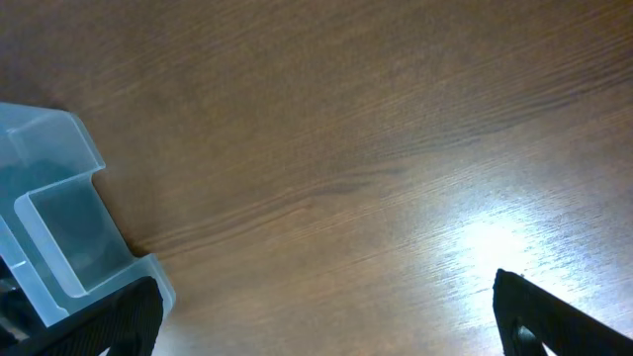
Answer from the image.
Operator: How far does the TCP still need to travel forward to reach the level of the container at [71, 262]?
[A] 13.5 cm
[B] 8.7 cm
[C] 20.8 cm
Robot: A
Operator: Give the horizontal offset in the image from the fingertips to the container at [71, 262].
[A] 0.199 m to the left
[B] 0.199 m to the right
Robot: A
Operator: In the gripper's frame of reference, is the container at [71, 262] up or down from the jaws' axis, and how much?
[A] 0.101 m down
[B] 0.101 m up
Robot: A
